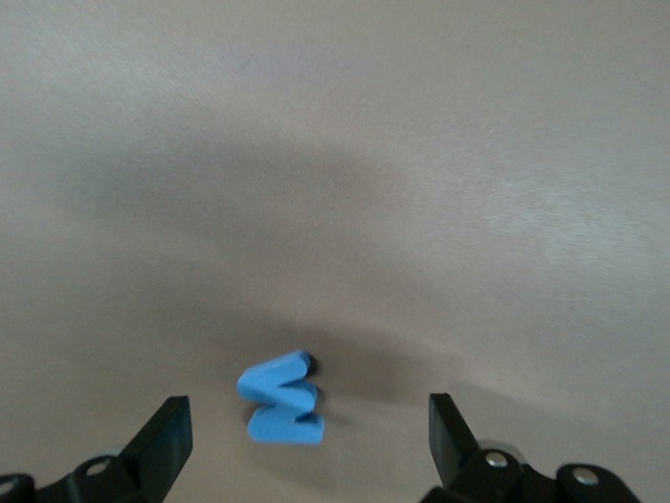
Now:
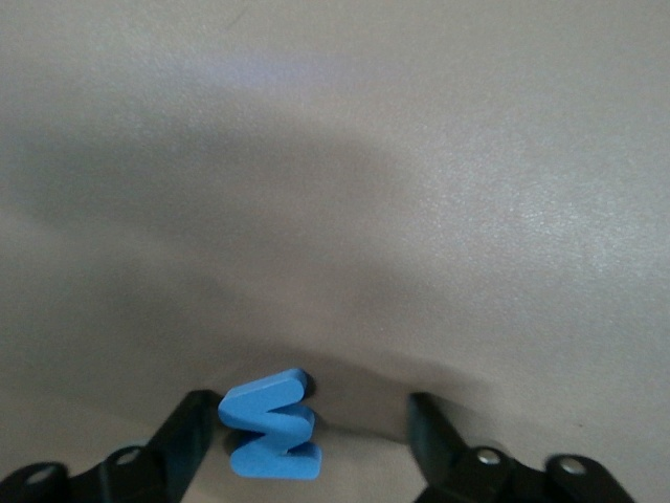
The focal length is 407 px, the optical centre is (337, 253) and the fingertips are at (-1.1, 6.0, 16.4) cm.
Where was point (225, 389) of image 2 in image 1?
[242, 368]
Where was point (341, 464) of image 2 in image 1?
[342, 430]
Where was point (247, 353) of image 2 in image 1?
[261, 337]
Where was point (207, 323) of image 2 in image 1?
[226, 312]
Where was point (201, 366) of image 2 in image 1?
[220, 347]
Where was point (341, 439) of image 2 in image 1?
[340, 409]
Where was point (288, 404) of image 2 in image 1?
[294, 380]
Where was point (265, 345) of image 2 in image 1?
[274, 331]
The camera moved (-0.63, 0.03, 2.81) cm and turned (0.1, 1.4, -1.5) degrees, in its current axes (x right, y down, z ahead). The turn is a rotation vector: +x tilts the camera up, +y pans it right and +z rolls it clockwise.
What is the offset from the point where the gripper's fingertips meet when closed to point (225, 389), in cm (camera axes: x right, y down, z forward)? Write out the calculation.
Same point in image 1: (242, 368)
Lens distortion: small
Without the rotation = (242, 368) rotated by (-0.1, -1.4, 1.5) degrees = (228, 367)
Parallax in y = 367 - 389 = -22 px
Pixels from centre = 367 - 253 = 114 px
Depth = (focal length * move down - pixels from centre * move ahead) / parallax = (407 * 0.03 - 114 * 2.81) / (-22) = (12.21 - 320.34) / (-22) = -308.13 / (-22) = 14.0 cm
Right of the camera = (x - centre x) * depth / focal length = (225 - 337) * 14.0 / 407 = -3.9 cm
Down from the camera = (y - centre y) * depth / focal length = (389 - 253) * 14.0 / 407 = 4.7 cm
From the fingertips = (right, down, depth) - fingertips = (-3.9, 4.7, 14.0) - (-1.1, 6.0, 16.4) = (-2.8, -1.3, -2.4) cm
If I closed now, would that point be between the fingertips? maybe
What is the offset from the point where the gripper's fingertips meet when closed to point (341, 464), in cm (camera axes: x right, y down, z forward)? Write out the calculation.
Same point in image 1: (342, 430)
Lens distortion: small
Without the rotation = (342, 430) rotated by (-0.1, -1.4, 1.5) degrees = (327, 431)
Parallax in y = 431 - 464 = -33 px
Pixels from centre = 431 - 253 = 178 px
Depth = (focal length * move down - pixels from centre * move ahead) / parallax = (407 * 0.03 - 178 * 2.81) / (-33) = (12.21 - 500.18) / (-33) = -487.97 / (-33) = 14.8 cm
Right of the camera = (x - centre x) * depth / focal length = (341 - 337) * 14.8 / 407 = 0.1 cm
Down from the camera = (y - centre y) * depth / focal length = (464 - 253) * 14.8 / 407 = 7.7 cm
From the fingertips = (right, down, depth) - fingertips = (0.1, 7.7, 14.8) - (-1.1, 6.0, 16.4) = (1.2, 1.7, -1.6) cm
If I closed now, would that point be between the fingertips? maybe
